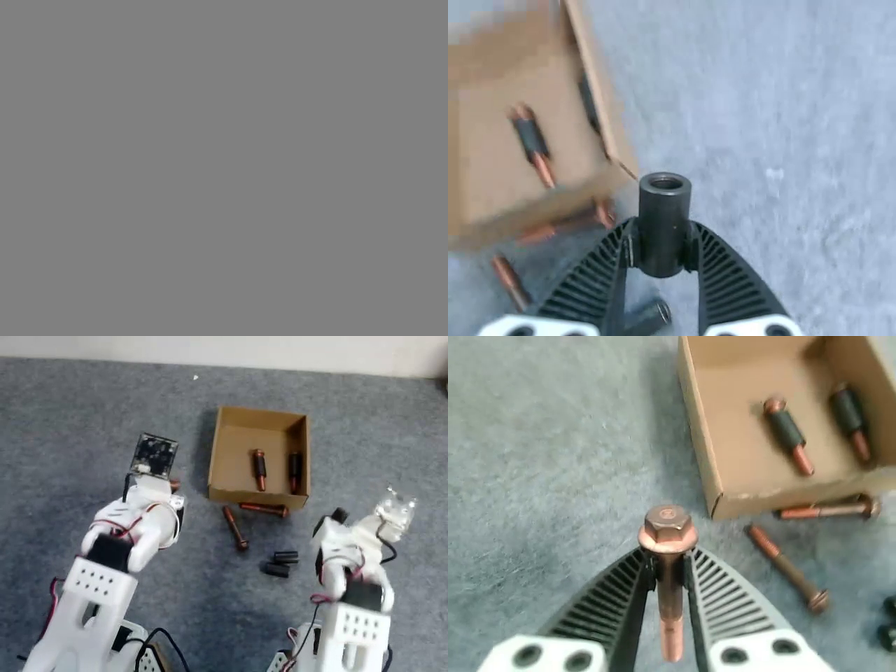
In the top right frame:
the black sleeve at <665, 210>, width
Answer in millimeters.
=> Somewhere near 18 millimeters.
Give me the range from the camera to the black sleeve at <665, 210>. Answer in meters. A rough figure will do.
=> 0.11 meters or so.
